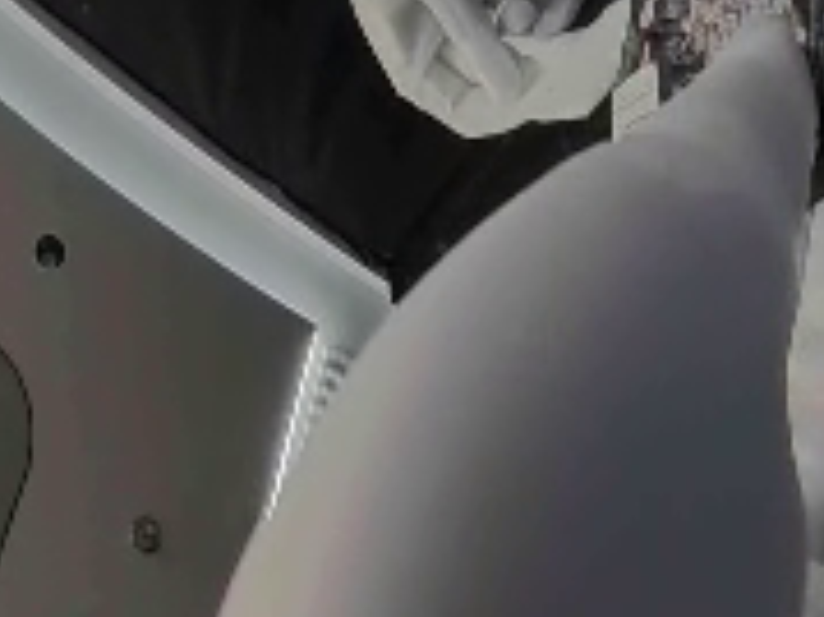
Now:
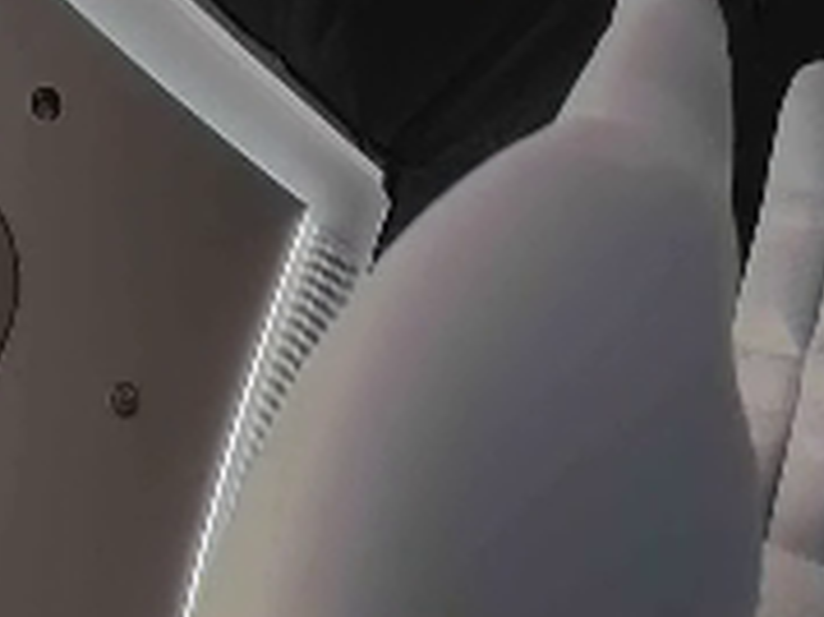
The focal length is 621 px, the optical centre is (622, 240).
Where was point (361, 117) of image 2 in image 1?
[363, 233]
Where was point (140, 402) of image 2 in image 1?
[161, 538]
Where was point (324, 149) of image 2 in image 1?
[329, 269]
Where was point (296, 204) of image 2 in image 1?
[305, 326]
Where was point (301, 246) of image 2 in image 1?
[312, 367]
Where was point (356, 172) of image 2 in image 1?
[362, 288]
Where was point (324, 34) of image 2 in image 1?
[317, 156]
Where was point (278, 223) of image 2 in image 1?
[288, 346]
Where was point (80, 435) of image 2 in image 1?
[104, 574]
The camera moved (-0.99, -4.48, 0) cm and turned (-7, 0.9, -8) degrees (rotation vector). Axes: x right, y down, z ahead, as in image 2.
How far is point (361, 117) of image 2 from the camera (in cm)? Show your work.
In image 1: (363, 233)
Lens distortion: too large to triangulate
Depth: about 164.5 cm
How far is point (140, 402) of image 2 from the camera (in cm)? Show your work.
In image 1: (161, 538)
Lens distortion: too large to triangulate
Depth: about 105.1 cm
